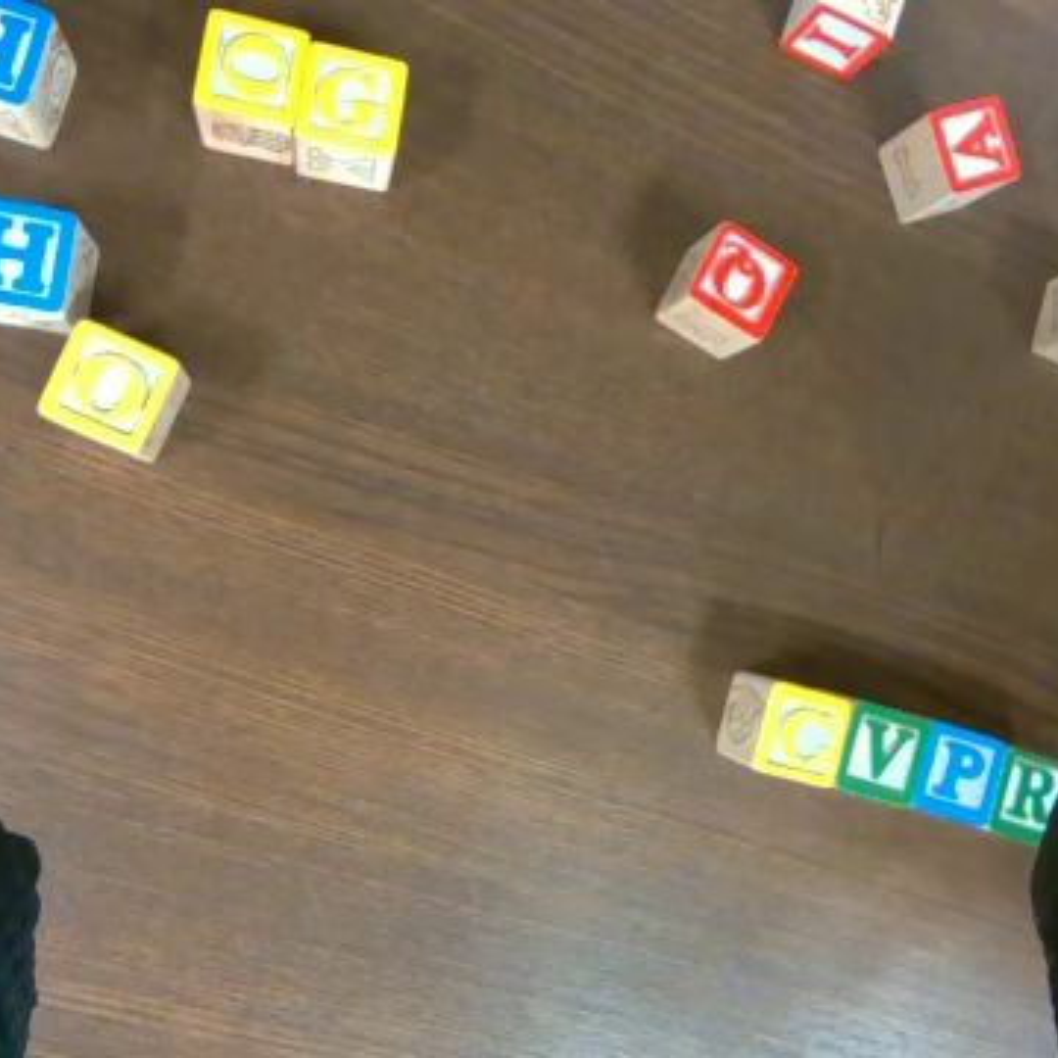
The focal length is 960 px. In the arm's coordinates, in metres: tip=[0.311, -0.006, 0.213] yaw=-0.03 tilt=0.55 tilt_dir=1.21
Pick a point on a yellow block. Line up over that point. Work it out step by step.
Yellow block: pixel (116, 383)
Spot straight below the gripper: (367, 670)
Error right in the image ≈ -0.075 m
Error up in the image ≈ 0.085 m
Image right, in the arm's axes = (cos(yaw), sin(yaw)) = (cos(-0.03), sin(-0.03)) = (1.000, -0.030)
Image up, in the arm's axes = (-sin(yaw), cos(yaw)) = (0.030, 1.000)
Move = error right * image right + error up * image up = -0.075 * (1.000, -0.030) + 0.085 * (0.030, 1.000) = (-0.072, 0.087) m
Target = tip + move = (0.311, -0.006) + (-0.072, 0.087) = (0.239, 0.081) m
Length of the move = sqrt((-0.072)^2 + 0.087^2) = 0.113 m
Already lined up (within 0.02 m)? 0.113 >= 0.02, so no
